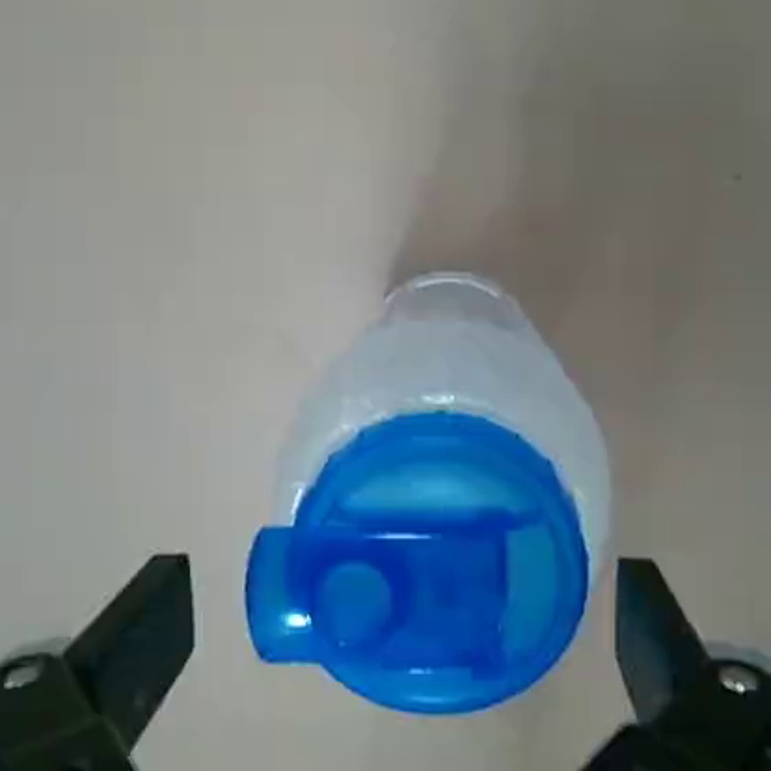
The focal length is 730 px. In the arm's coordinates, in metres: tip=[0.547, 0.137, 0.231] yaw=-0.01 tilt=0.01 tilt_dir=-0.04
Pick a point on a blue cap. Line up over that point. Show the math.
Blue cap: at (418, 580)
Where the gripper would land: (408, 568)
Offset right in the image: about 0.004 m
Offset up in the image: about 0.008 m
Image right, in the arm's axes = (cos(yaw), sin(yaw)) = (cos(-0.01), sin(-0.01)) = (1.000, -0.010)
Image up, in the arm's axes = (-sin(yaw), cos(yaw)) = (0.010, 1.000)
Move = offset right * image right + offset up * image up = 0.004 * (1.000, -0.010) + 0.008 * (0.010, 1.000) = (0.004, 0.008) m
New position = tip + move = (0.547, 0.137) + (0.004, 0.008) = (0.551, 0.145) m
Distance to move = sqrt(0.004^2 + 0.008^2) = 0.009 m
Lined up to begin with (within 0.02 m)? 0.009 < 0.02, so yes
